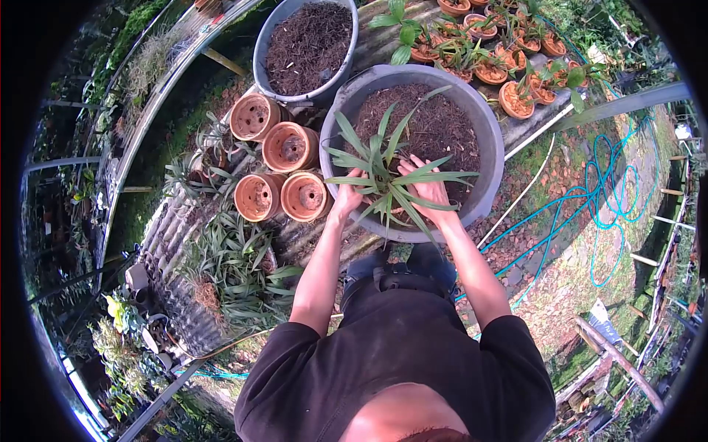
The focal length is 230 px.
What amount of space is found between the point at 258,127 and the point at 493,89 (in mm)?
892

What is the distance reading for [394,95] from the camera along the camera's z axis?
2.065ft

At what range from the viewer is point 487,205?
0.579 m

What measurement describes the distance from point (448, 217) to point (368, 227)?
0.231 metres

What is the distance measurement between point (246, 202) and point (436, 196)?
0.598m

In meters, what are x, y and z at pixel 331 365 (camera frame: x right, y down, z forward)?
(-0.043, 0.169, 0.236)

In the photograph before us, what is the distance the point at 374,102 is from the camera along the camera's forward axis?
0.629 metres

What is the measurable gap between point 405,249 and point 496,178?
0.911 metres

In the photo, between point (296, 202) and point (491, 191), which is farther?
point (296, 202)

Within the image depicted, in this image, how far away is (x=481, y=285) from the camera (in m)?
0.408

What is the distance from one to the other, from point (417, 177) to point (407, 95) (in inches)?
14.13

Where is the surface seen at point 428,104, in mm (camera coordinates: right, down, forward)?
(190, -378, 617)

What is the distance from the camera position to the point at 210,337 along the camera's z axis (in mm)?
1079

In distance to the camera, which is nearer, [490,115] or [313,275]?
[313,275]

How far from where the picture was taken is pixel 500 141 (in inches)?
21.35

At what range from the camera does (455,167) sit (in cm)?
64.1

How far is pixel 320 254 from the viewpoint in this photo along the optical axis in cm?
48.0

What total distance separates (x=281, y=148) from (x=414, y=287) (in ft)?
1.931

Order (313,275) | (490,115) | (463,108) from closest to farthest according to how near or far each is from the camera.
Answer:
(313,275)
(490,115)
(463,108)

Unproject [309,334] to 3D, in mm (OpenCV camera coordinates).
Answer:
(-90, 171, 323)

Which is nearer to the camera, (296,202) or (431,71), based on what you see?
(431,71)

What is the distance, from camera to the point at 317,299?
1.392ft

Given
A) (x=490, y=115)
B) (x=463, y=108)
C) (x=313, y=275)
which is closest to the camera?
(x=313, y=275)
